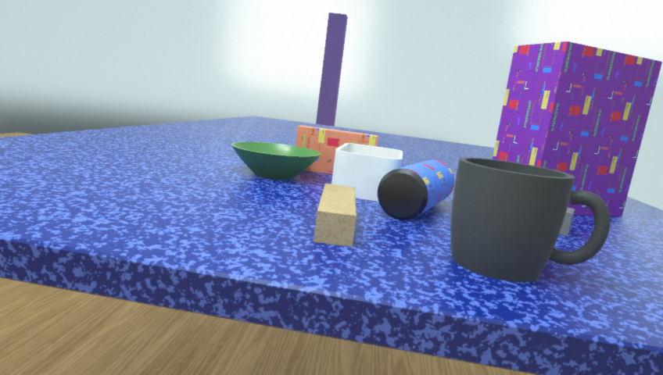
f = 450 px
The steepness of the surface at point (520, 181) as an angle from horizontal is 90°.
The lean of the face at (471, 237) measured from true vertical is 7°.
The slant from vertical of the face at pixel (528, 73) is 0°.
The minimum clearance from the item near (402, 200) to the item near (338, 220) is 2.4 centimetres.
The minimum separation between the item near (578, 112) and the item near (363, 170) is 13.1 centimetres.
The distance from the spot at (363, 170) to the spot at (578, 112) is 28.0 centimetres.
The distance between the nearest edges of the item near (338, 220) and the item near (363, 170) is 7.2 centimetres.
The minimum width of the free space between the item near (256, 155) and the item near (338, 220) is 10.4 centimetres.
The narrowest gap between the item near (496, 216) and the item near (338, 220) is 7.5 centimetres.
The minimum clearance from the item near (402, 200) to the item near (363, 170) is 0.4 centimetres.
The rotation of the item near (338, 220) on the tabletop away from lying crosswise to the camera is 88°.
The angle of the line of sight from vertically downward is 79°.
